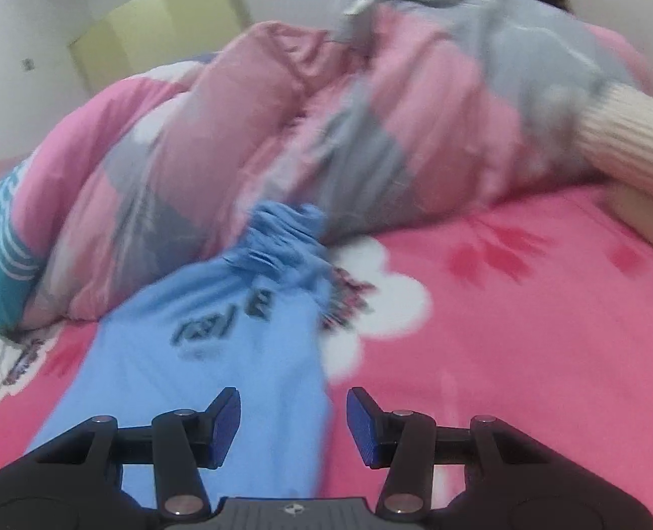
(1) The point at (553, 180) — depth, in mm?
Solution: ~431 millimetres
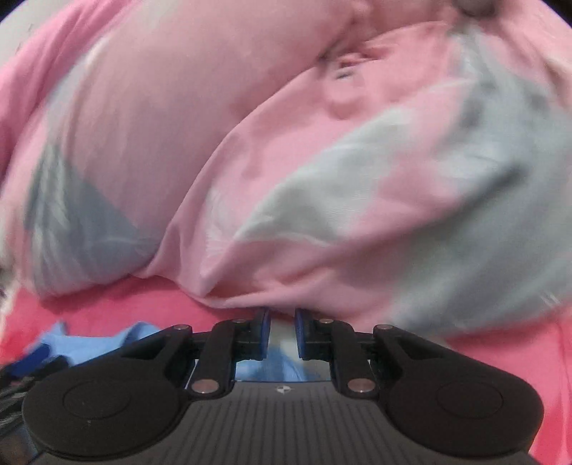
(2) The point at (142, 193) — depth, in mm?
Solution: ~187 millimetres
